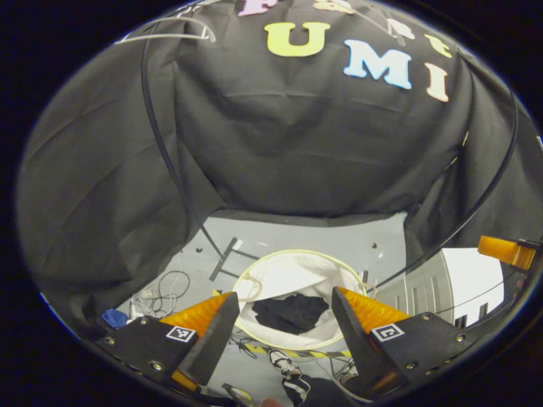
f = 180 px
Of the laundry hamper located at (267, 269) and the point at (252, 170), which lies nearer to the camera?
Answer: The closer one is the laundry hamper located at (267, 269).
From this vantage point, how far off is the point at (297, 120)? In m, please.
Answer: Maybe 0.782 meters.
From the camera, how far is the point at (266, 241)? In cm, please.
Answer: Around 117.8 centimeters.
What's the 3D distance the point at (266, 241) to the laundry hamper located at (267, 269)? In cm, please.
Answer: My estimate is 51.8 centimeters.
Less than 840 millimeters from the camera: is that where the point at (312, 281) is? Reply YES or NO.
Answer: YES
